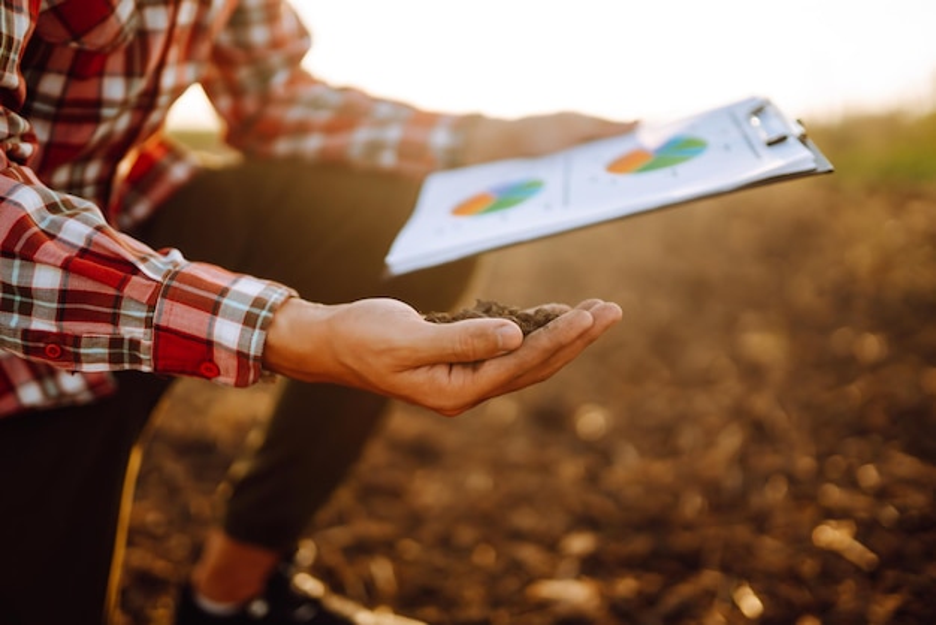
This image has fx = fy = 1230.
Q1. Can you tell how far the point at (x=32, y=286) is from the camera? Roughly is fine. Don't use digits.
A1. Sixty-six centimetres.

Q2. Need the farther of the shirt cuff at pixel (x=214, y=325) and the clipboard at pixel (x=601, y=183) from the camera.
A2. The clipboard.

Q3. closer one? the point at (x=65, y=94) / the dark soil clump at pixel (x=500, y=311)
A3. The dark soil clump at pixel (x=500, y=311).

